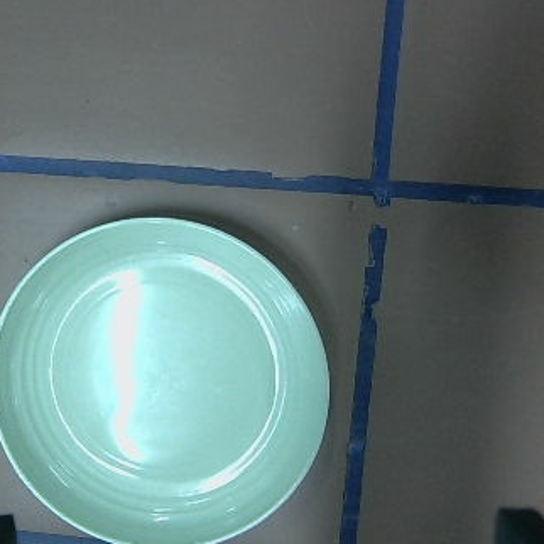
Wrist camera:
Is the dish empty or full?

The dish is empty.

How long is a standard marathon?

A standard marathon is about 42.2 kilometres long.

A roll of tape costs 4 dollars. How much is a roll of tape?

A roll of tape costs 4 dollars.

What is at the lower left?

A pale green plate

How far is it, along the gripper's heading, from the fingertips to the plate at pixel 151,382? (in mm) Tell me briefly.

317mm along the approach axis.

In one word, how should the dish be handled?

Gently

